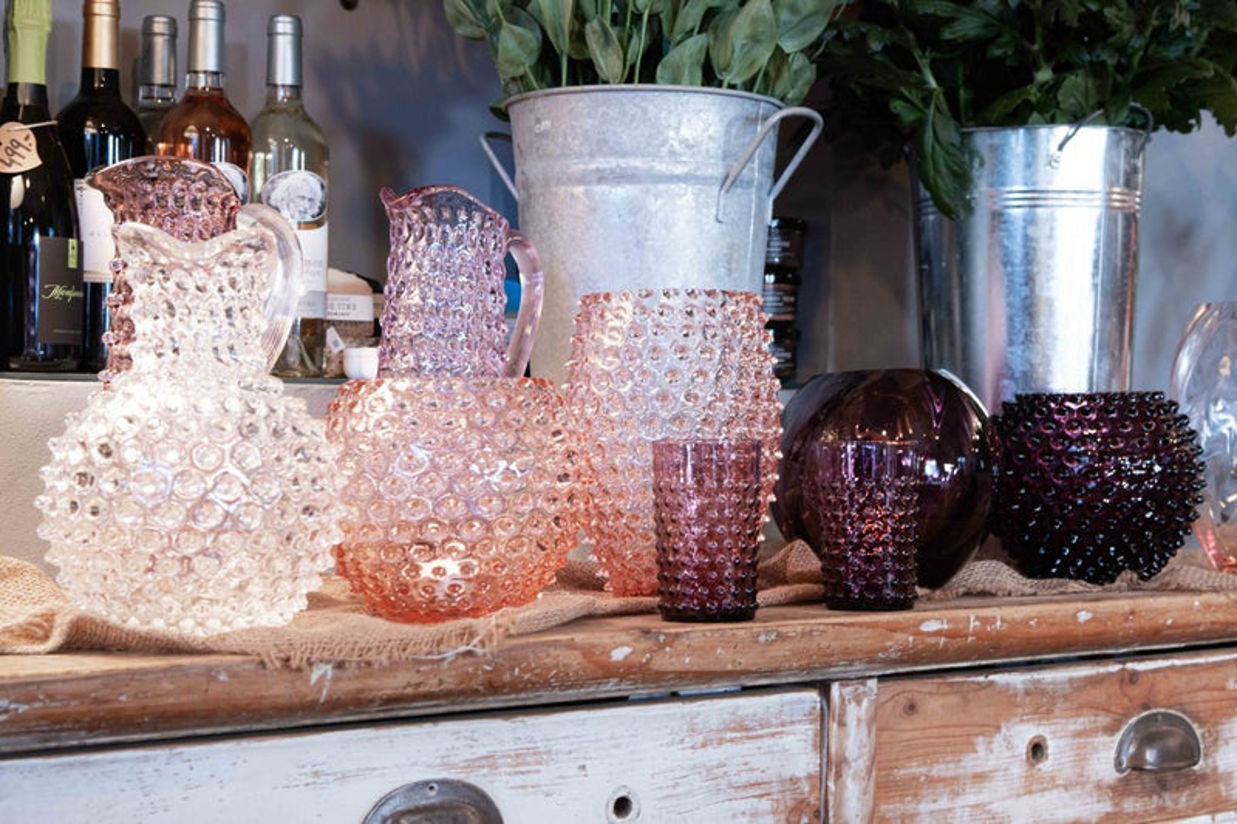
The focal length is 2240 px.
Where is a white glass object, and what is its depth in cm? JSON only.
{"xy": [194, 452], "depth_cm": 137.5}
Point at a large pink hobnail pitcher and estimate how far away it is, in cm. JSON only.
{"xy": [164, 211], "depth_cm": 147.9}
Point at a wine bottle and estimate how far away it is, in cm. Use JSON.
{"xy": [293, 187], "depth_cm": 181.8}
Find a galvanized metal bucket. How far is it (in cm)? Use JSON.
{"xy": [642, 190], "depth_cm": 183.4}
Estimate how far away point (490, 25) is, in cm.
190.8
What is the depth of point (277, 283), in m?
1.482
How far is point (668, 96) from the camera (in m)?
1.827
